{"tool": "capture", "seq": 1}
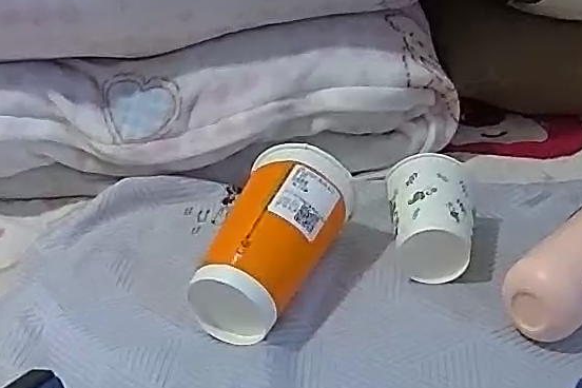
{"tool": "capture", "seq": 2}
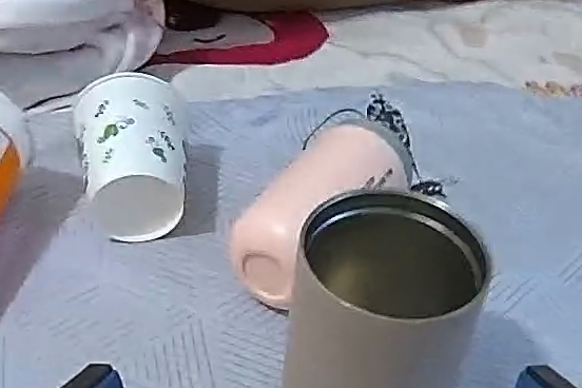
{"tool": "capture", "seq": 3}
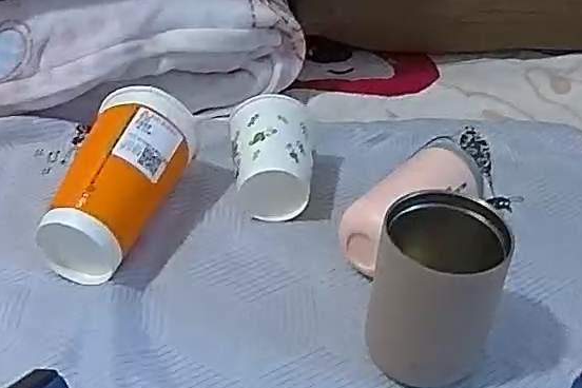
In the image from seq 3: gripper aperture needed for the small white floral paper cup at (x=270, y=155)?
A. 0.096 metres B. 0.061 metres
B
